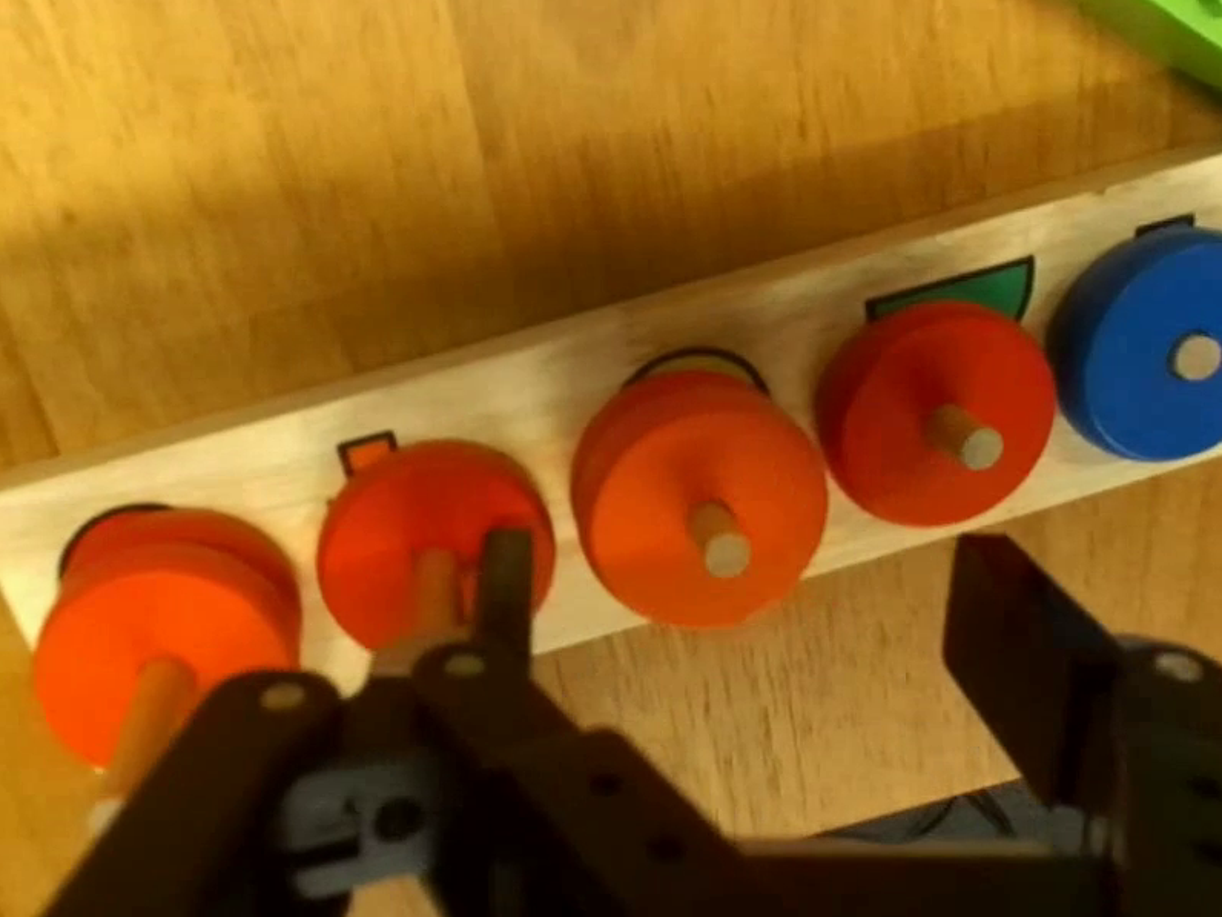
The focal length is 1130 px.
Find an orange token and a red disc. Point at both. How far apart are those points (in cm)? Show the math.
Orange token: at (699, 478), depth ≈ 15.8 cm
Red disc: at (384, 532), depth ≈ 16.6 cm
Offset in the image plane ≈ 4.6 cm
Depth offset = 16.6 − 15.8 = 0.8 cm
Total distance = √(offset in the image plane² + depth offset²) = √(4.6² + 0.8²) = 4.7 cm
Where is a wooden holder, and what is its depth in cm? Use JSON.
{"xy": [539, 390], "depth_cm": 17.1}
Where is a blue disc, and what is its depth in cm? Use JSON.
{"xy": [1173, 361], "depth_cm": 16.7}
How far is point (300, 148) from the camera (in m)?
0.166
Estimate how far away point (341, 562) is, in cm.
16.6
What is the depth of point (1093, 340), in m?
0.166
